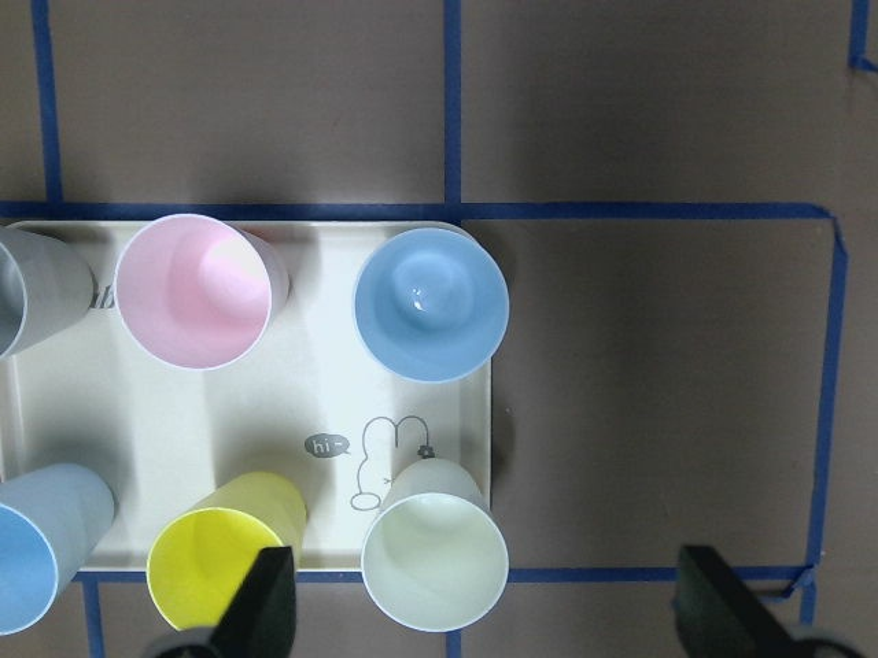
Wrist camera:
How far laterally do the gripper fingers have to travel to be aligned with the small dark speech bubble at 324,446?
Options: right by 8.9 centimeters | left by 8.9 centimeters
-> left by 8.9 centimeters
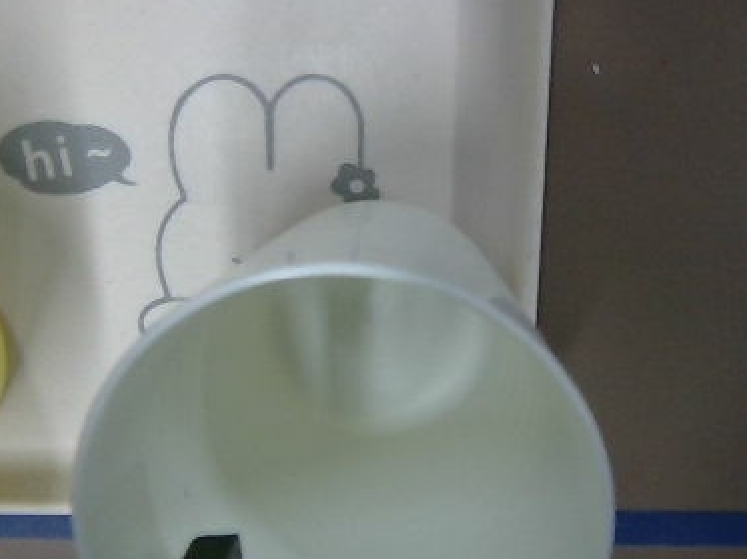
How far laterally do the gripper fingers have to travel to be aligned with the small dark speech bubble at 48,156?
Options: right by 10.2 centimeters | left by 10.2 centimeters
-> left by 10.2 centimeters
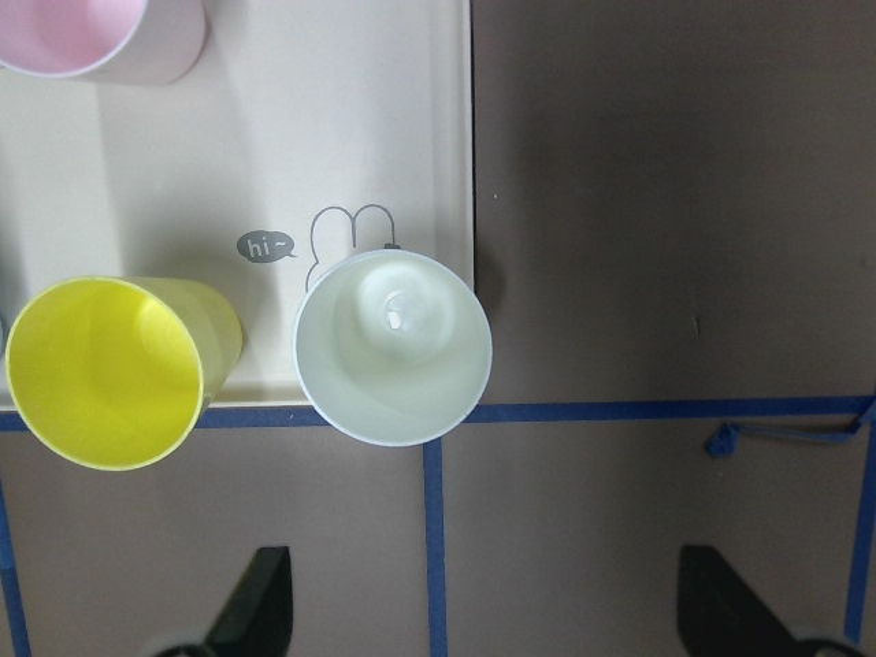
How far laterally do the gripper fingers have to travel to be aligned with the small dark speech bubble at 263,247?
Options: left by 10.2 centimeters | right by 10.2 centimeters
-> left by 10.2 centimeters
